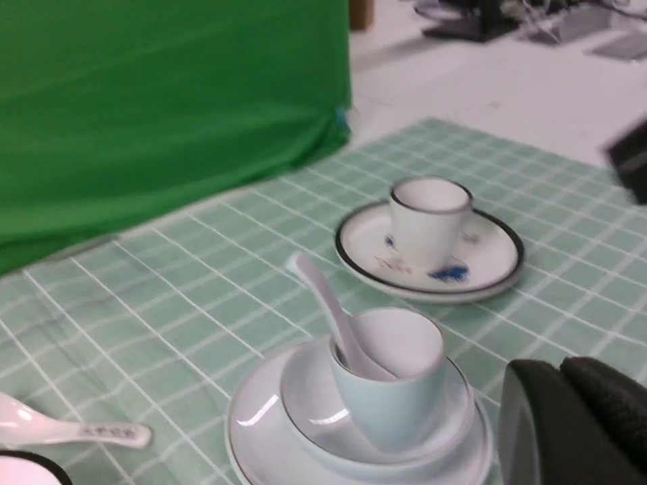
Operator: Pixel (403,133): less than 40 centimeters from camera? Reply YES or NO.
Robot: NO
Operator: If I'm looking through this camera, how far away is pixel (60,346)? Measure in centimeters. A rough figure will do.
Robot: About 51 centimeters
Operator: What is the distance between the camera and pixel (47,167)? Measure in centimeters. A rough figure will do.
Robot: About 61 centimeters
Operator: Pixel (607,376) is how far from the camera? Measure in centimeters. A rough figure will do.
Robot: About 10 centimeters
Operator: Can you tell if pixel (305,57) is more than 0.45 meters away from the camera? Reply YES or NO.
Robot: YES
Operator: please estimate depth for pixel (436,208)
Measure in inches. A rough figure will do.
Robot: About 24 inches
